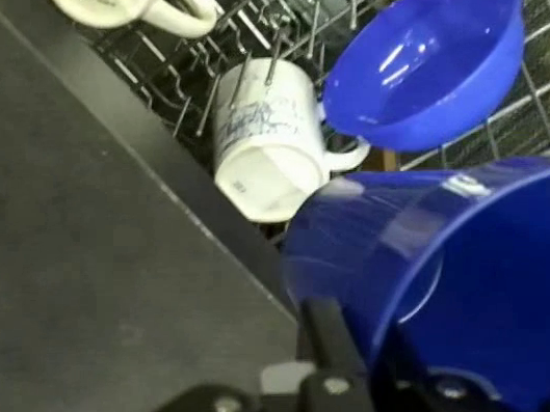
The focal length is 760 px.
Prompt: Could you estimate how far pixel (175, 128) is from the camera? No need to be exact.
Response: 57 centimeters, roughly.

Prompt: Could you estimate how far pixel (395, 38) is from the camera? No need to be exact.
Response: 53 centimeters, roughly.

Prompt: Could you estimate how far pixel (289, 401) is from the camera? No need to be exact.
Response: 13 centimeters, roughly.

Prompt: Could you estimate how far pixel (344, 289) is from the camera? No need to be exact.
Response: 17 centimeters, roughly.

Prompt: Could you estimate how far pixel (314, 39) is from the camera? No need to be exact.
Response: 56 centimeters, roughly.

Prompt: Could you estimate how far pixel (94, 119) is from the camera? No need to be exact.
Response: 33 centimeters, roughly.

